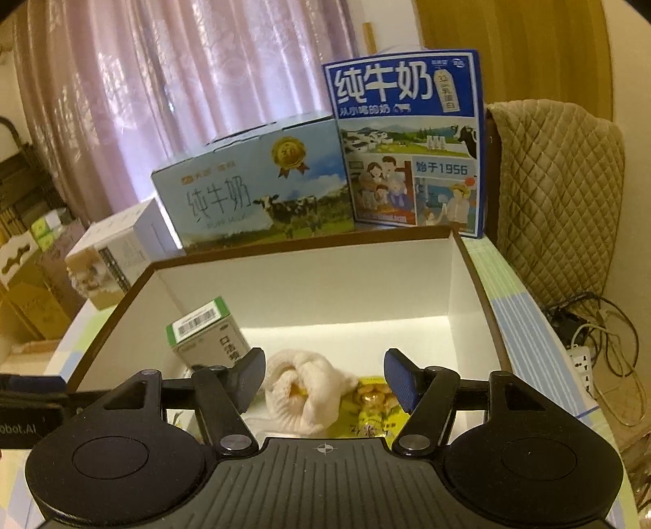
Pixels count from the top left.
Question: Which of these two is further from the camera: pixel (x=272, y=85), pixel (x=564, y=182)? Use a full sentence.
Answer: When pixel (x=272, y=85) and pixel (x=564, y=182) are compared by camera distance, the farther is pixel (x=272, y=85).

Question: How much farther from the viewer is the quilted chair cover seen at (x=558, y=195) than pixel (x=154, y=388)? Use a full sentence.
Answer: Measured from the camera, the quilted chair cover seen at (x=558, y=195) sits behind pixel (x=154, y=388) by 38 cm.

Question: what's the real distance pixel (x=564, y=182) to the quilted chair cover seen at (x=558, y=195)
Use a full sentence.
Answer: The quilted chair cover seen at (x=558, y=195) lies at a distance from pixel (x=564, y=182) of about 4 cm.

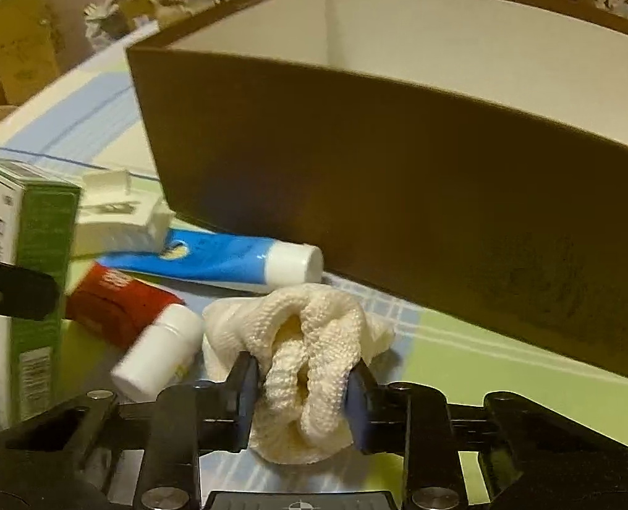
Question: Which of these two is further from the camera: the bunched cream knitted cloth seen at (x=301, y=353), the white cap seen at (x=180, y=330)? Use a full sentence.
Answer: When the bunched cream knitted cloth seen at (x=301, y=353) and the white cap seen at (x=180, y=330) are compared by camera distance, the farther is the white cap.

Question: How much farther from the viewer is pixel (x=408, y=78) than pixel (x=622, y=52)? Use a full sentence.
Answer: Measured from the camera, pixel (x=408, y=78) sits behind pixel (x=622, y=52) by 12 cm.

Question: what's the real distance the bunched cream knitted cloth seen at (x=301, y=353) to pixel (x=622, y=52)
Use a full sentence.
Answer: Pixel (x=622, y=52) lies at a distance from the bunched cream knitted cloth seen at (x=301, y=353) of about 35 cm.

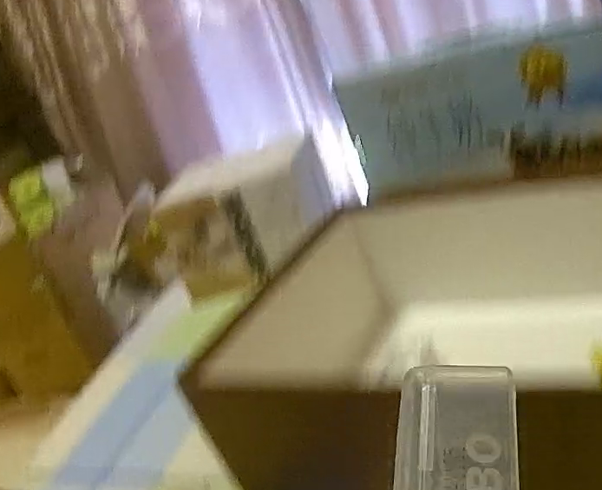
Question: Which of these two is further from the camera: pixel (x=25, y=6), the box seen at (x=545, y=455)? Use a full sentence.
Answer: When pixel (x=25, y=6) and the box seen at (x=545, y=455) are compared by camera distance, the farther is pixel (x=25, y=6).

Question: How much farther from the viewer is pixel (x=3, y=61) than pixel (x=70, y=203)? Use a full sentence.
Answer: Measured from the camera, pixel (x=3, y=61) sits behind pixel (x=70, y=203) by 45 cm.

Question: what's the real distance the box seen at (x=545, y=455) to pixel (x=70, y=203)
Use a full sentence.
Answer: Pixel (x=70, y=203) lies at a distance from the box seen at (x=545, y=455) of about 149 cm.

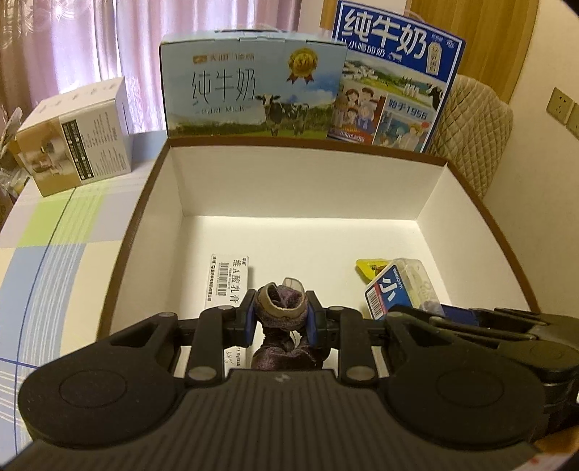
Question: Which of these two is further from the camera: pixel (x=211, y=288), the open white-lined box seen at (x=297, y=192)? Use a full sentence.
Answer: When pixel (x=211, y=288) and the open white-lined box seen at (x=297, y=192) are compared by camera distance, the farther is the open white-lined box seen at (x=297, y=192).

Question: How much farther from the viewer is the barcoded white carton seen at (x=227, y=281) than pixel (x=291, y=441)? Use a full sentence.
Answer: Measured from the camera, the barcoded white carton seen at (x=227, y=281) sits behind pixel (x=291, y=441) by 21 cm.

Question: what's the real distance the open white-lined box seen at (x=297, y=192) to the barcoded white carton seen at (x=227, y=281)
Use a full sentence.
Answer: The barcoded white carton seen at (x=227, y=281) lies at a distance from the open white-lined box seen at (x=297, y=192) of about 14 cm.

